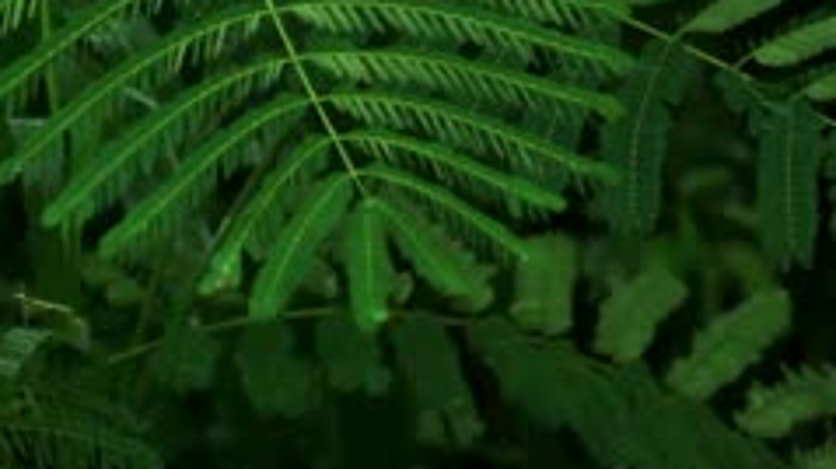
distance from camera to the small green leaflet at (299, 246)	72.1 centimeters.
